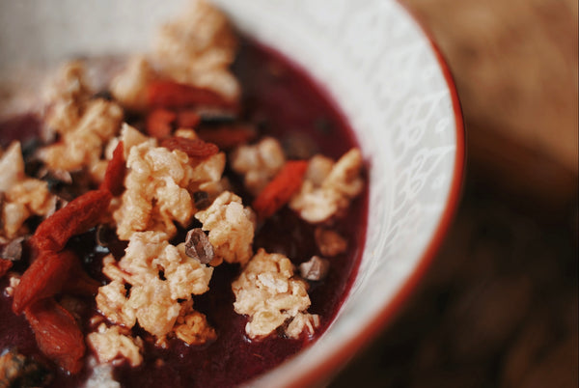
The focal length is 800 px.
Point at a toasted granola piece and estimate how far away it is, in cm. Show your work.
Pixel: (151, 284)
Endpoints: (103, 314), (191, 258)
Span in the image = √((191 − 103)² + (314 − 258)²) = 104 px
Actual span ≈ 1.9 cm
Distance from the camera = focal length × actual span ÷ span in the image = 800 × 1.9 ÷ 104 = 14.6 cm
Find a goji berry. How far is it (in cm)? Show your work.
Pixel: (181, 96)
Endpoints: (147, 92), (233, 104)
Span in the image = √((233 − 147)² + (104 − 92)²) = 87 px
Actual span ≈ 1.9 cm
Distance from the camera = focal length × actual span ÷ span in the image = 800 × 1.9 ÷ 87 = 17.5 cm
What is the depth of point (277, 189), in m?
0.161
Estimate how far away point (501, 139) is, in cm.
19.1
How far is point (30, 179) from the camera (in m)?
0.159
